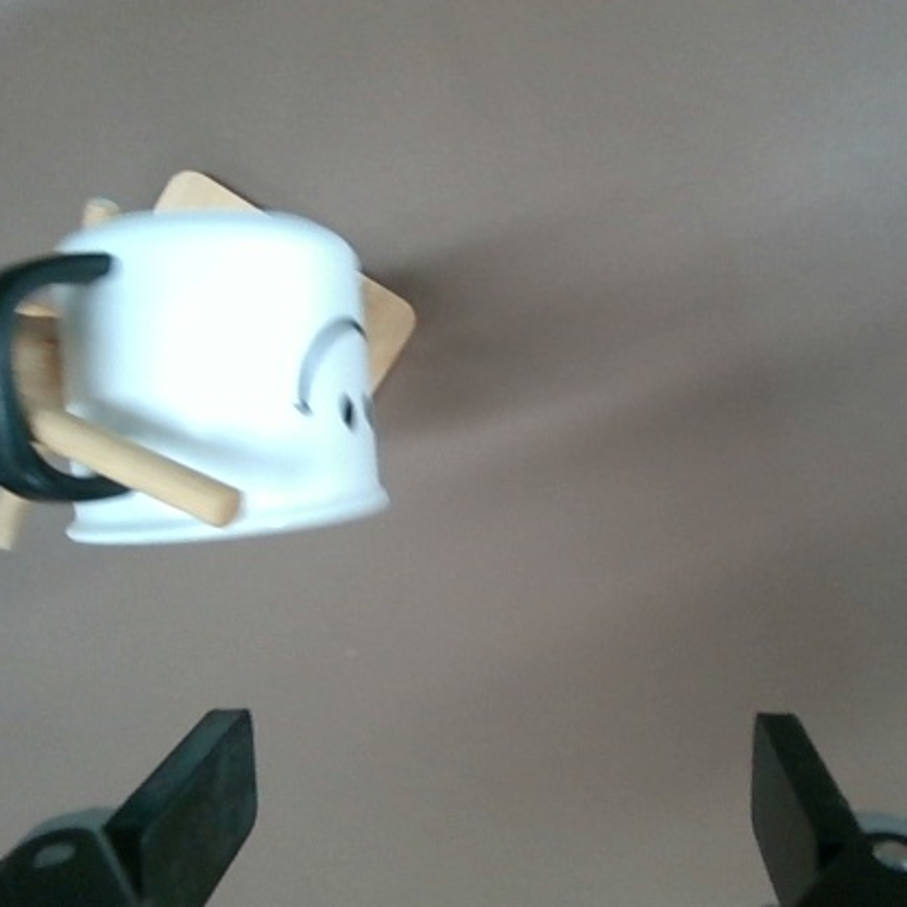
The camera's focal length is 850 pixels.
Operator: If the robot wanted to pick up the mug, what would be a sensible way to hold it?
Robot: Grip the dark handle gently, clear of the wooden pegs.
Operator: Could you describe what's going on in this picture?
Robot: A white mug with a dark handle and a simple cartoon face appears upside down with a light wooden stand around it, on the left side of the view. The background is a plain brownish-grey surface with soft shadows. Two dark gripper fingers reach in from the bottom corners.
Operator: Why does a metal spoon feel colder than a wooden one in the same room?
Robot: Metal conducts heat away from your hand faster than wood does.
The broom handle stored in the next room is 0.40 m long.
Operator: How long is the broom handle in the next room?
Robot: 0.40 m
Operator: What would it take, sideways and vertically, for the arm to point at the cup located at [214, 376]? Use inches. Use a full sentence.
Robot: Pointing the fingers straight at the cup located at [214, 376] calls for a shift of 3.3 in left and 2.9 in up.
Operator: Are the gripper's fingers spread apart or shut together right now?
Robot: Open, spread wide apart.
